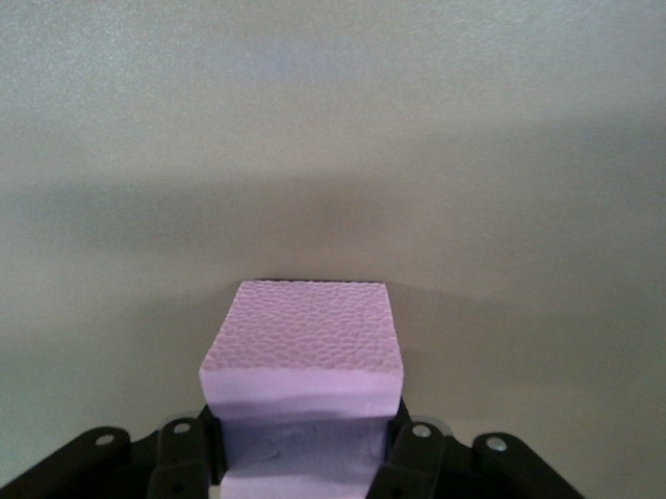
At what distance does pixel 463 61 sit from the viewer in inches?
5.38

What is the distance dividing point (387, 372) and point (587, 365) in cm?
11.8

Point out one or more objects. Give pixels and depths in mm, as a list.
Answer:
- small pink foam cube (301, 359): 120 mm

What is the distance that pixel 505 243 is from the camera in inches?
6.29

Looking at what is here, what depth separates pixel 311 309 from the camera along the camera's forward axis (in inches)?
5.72

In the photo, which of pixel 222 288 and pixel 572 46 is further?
pixel 222 288

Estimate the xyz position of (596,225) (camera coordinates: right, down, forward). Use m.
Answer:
(0.101, -0.011, 0.155)

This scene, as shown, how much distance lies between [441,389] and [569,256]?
8.1 cm

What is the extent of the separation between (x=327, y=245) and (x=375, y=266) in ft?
0.07

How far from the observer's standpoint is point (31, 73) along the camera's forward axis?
144mm

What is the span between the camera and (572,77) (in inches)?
5.39

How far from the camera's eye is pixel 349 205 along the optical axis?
0.515 feet

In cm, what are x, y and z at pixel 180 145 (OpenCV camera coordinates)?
(-5.9, -4.1, 15.1)

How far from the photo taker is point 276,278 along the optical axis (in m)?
0.17

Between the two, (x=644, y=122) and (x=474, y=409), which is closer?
(x=644, y=122)

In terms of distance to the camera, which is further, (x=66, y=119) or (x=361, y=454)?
(x=66, y=119)

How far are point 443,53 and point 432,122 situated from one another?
0.02m

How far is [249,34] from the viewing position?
137mm
